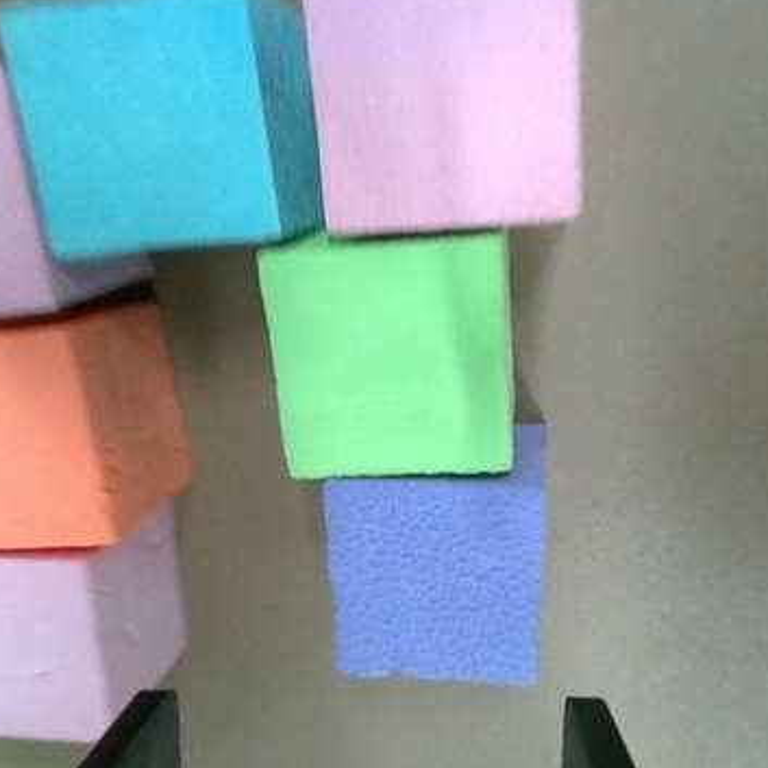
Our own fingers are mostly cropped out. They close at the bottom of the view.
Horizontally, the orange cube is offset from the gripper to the left.
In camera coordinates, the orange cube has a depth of 22.2 centimetres.
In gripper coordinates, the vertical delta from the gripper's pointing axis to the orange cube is 5.9 centimetres up.
